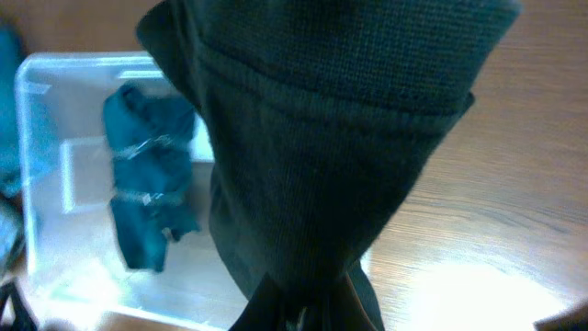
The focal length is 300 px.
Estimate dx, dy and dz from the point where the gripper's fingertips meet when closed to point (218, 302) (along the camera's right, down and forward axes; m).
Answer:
(-0.111, 0.175, 0.356)

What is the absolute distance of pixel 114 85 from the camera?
39.0cm

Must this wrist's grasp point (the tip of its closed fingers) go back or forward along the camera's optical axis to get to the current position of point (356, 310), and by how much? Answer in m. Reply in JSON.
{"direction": "back", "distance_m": 0.033}

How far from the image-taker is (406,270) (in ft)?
1.25

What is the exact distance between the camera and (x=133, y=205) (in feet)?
1.24

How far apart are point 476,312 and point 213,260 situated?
1.168 ft

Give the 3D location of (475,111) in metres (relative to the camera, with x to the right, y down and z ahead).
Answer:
(0.215, -0.062, 0.347)

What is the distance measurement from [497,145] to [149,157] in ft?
1.36

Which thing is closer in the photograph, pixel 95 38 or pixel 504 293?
pixel 504 293

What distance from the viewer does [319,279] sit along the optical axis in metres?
0.08

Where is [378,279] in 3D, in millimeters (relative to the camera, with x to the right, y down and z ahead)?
(113, 150, 389)

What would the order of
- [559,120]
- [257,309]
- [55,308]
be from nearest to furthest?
[257,309] → [559,120] → [55,308]

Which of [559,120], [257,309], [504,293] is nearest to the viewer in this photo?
[257,309]

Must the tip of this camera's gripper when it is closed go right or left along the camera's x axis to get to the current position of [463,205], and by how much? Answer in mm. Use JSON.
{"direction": "right", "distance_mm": 208}

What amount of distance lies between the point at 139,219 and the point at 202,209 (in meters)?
0.09

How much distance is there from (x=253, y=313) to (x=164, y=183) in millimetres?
336

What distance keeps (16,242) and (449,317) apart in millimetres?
705

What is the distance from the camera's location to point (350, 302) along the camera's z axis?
6.5 cm

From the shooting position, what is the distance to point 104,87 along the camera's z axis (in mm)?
394

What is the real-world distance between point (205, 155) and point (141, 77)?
13.2 cm

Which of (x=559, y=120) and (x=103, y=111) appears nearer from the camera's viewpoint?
(x=559, y=120)

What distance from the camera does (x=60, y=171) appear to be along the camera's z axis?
37.6cm

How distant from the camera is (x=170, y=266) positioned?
1.529 ft

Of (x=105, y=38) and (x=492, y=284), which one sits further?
(x=105, y=38)

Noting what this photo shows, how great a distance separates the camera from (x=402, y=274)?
381 mm

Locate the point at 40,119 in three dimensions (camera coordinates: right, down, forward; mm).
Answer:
(-300, -54, 353)

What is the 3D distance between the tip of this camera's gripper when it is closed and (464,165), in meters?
0.33
